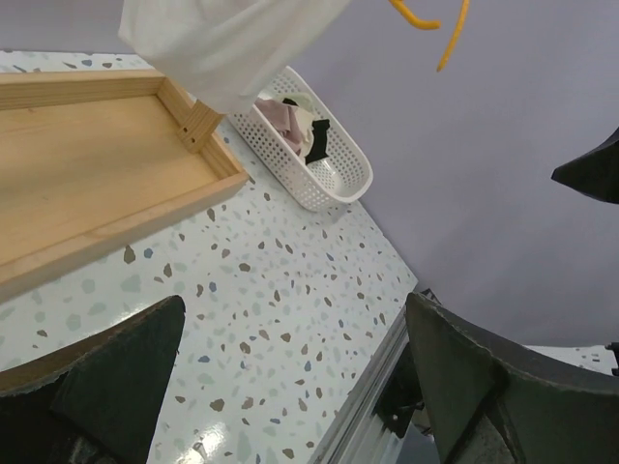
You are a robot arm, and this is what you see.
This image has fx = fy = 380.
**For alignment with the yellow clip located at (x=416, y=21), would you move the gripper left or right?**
right

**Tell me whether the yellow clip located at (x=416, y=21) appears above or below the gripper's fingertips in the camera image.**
above

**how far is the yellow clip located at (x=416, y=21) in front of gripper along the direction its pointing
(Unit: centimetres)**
26.6 centimetres

